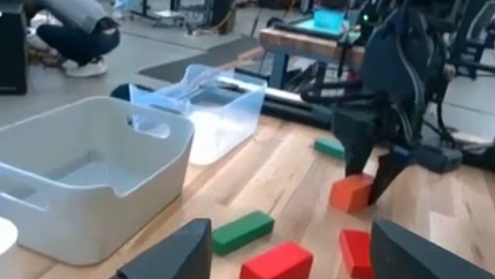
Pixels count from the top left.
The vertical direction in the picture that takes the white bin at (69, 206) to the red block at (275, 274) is down.
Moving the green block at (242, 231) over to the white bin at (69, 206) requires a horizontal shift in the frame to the left.
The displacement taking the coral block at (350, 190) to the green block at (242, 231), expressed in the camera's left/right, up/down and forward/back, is 122 mm to the left, 35 mm down and 80 mm back.
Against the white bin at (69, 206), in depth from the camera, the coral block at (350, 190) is farther.
